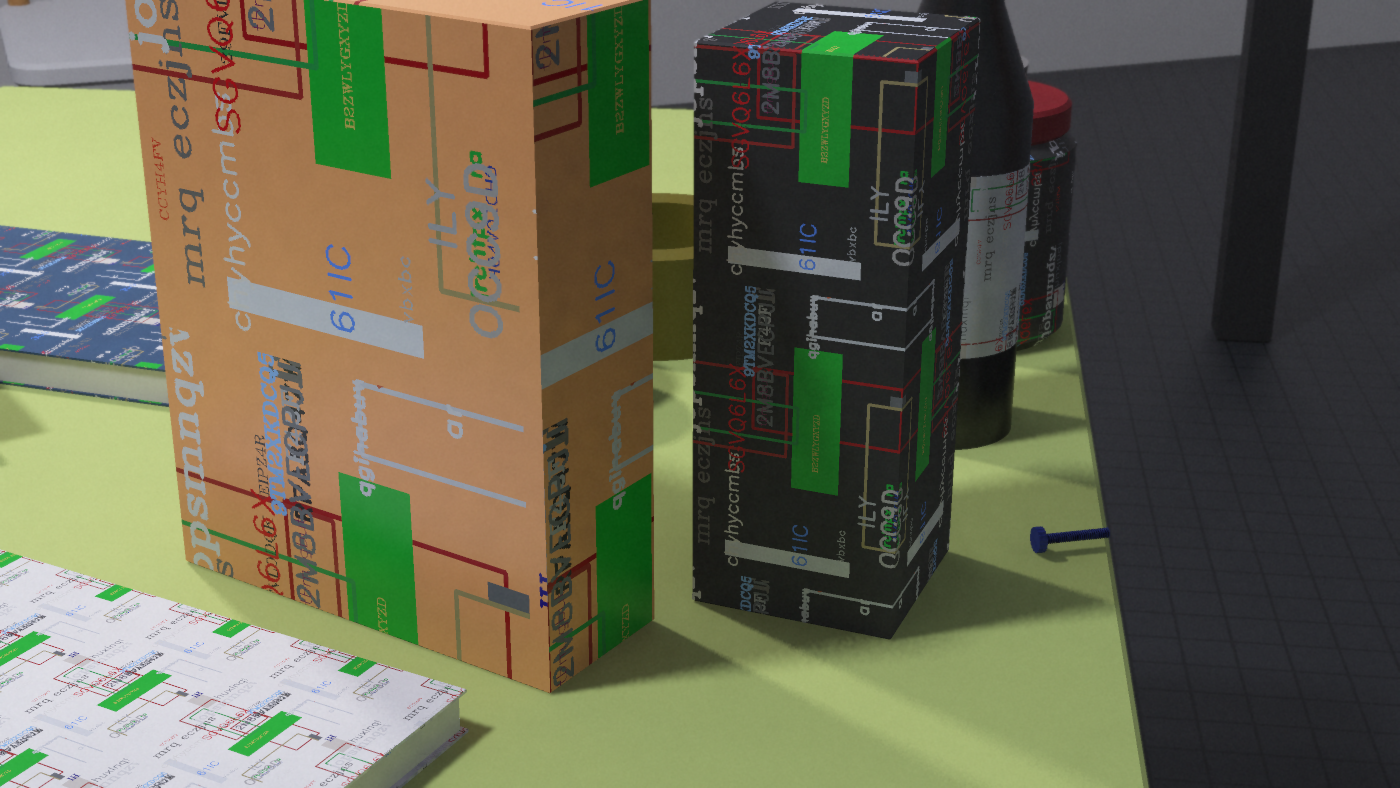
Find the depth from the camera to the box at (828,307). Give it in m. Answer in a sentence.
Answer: I'd say 0.601 m.
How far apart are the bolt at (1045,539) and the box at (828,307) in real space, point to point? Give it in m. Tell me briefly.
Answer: Around 0.146 m, point to point.
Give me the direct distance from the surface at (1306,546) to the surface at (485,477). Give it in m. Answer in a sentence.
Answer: It comes to 1.688 m.
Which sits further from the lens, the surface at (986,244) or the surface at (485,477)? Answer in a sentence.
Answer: The surface at (986,244) is deeper.
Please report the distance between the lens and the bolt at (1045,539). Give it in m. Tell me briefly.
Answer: About 0.690 m.
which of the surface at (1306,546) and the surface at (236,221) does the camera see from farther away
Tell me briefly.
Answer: Farther: the surface at (1306,546)
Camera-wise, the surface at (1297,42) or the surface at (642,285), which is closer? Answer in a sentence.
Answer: The surface at (642,285) is nearer the lens.
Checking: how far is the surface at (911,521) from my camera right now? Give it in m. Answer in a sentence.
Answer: It's roughly 0.637 m from the lens.
